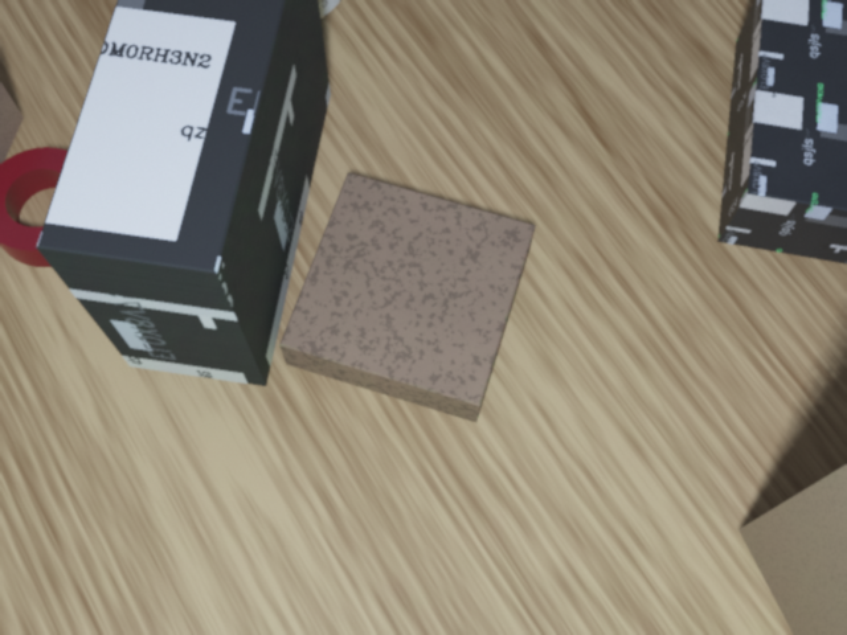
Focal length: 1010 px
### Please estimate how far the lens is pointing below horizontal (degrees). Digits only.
68

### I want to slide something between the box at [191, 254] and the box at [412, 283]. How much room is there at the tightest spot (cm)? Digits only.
0.7

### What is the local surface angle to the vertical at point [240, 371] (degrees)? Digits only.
0

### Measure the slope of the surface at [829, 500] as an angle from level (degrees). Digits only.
90

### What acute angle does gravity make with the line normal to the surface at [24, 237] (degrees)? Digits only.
0

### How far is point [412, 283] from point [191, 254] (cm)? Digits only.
13.2

